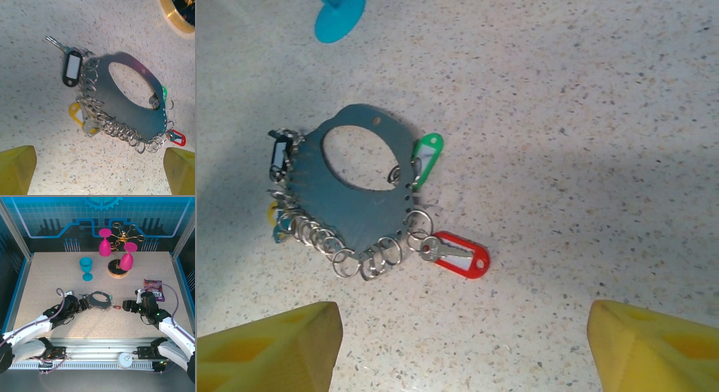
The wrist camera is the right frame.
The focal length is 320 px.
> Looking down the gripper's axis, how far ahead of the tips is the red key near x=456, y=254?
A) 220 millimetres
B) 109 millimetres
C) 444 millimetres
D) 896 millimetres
B
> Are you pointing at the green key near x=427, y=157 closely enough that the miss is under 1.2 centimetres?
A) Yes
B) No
B
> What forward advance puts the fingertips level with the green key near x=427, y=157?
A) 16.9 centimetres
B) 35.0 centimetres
A
